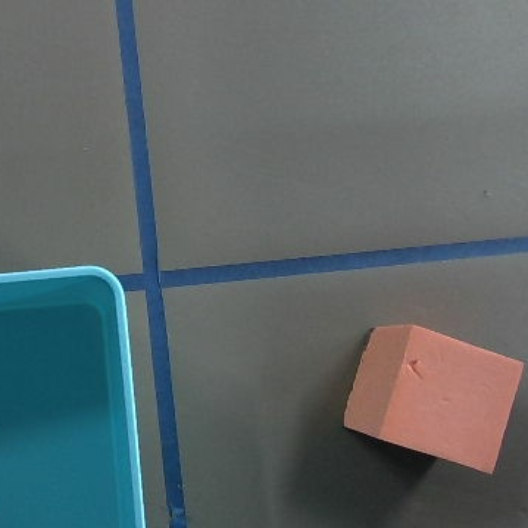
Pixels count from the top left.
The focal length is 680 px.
(1) Quick check: width of the orange cube?
[A] 81 mm [B] 165 mm [C] 335 mm
Solution: A
